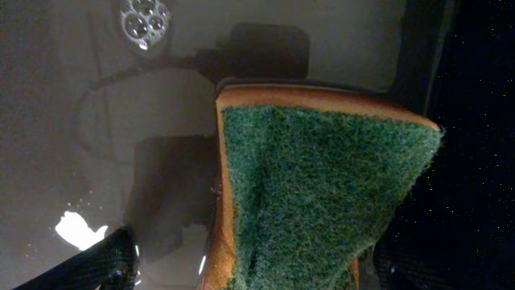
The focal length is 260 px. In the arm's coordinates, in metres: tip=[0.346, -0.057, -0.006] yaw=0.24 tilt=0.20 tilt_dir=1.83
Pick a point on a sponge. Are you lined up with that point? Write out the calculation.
Sponge: pixel (322, 201)
Where the gripper would land: (255, 238)
Offset right in the image ~ 0.021 m
Offset up in the image ~ 0.022 m
Image right, in the arm's axes = (cos(yaw), sin(yaw)) = (cos(0.24), sin(0.24)) = (0.971, 0.238)
Image up, in the arm's axes = (-sin(yaw), cos(yaw)) = (-0.238, 0.971)
Move = offset right * image right + offset up * image up = 0.021 * (0.971, 0.238) + 0.022 * (-0.238, 0.971) = (0.015, 0.026) m
Goal = tip + move = (0.346, -0.057) + (0.015, 0.026) = (0.361, -0.031) m
Distance to move = sqrt(0.015**2 + 0.026**2) = 0.030 m
Lined up (within 0.02 m)? 0.030 >= 0.02, so no
